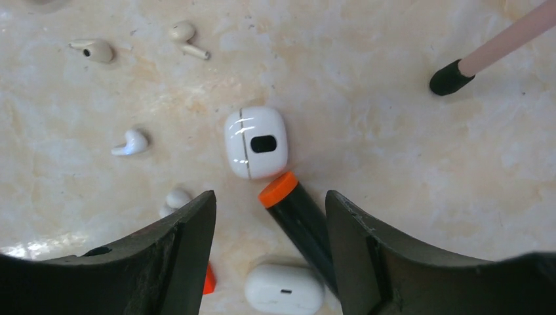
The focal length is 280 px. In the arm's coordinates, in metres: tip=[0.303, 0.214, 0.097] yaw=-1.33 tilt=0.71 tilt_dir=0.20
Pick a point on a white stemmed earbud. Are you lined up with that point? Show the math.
White stemmed earbud: at (182, 29)
Spot straight below the gripper: (269, 174)
Gap right in the image ≈ -0.061 m
Gap up in the image ≈ 0.103 m
Image right, in the arm's axes = (cos(yaw), sin(yaw)) = (cos(-1.33), sin(-1.33)) = (0.238, -0.971)
Image up, in the arm's axes = (-sin(yaw), cos(yaw)) = (0.971, 0.238)
Move = gap right × image right + gap up × image up = -0.061 × (0.238, -0.971) + 0.103 × (0.971, 0.238) = (0.085, 0.084) m
Goal = tip + move = (0.303, 0.214) + (0.085, 0.084) = (0.388, 0.298) m
Distance to move = √(0.085² + 0.084²) = 0.120 m
Lined up (within 0.02 m)? 0.120 ≥ 0.02, so no
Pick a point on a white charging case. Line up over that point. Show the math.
White charging case: at (284, 288)
Spot straight below the gripper: (269, 174)
Gap right in the image ≈ 0.012 m
Gap up in the image ≈ -0.093 m
Image right, in the arm's axes = (cos(yaw), sin(yaw)) = (cos(-1.33), sin(-1.33)) = (0.238, -0.971)
Image up, in the arm's axes = (-sin(yaw), cos(yaw)) = (0.971, 0.238)
Move = gap right × image right + gap up × image up = 0.012 × (0.238, -0.971) + (-0.093) × (0.971, 0.238) = (-0.087, -0.034) m
Goal = tip + move = (0.303, 0.214) + (-0.087, -0.034) = (0.216, 0.180) m
Distance to move = √((-0.087)² + (-0.034)²) = 0.093 m
Lined up before moving (within 0.02 m)? 0.093 ≥ 0.02, so no
